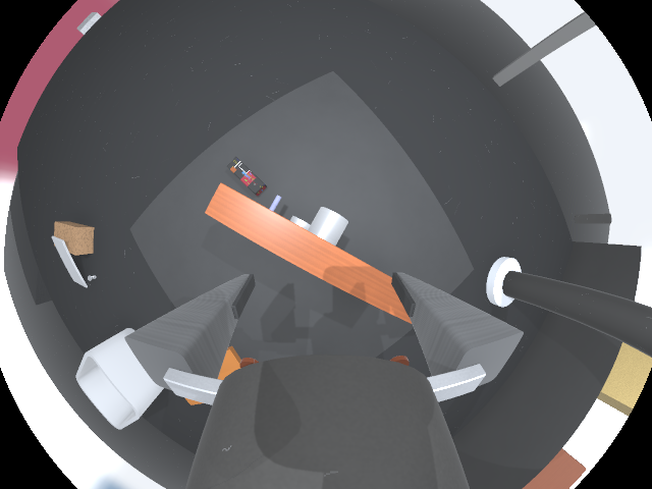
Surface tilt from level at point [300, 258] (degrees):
0
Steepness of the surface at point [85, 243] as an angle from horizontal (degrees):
90
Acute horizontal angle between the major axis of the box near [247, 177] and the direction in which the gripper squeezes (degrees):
44
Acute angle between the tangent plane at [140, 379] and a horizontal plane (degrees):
90
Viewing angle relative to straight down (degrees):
6
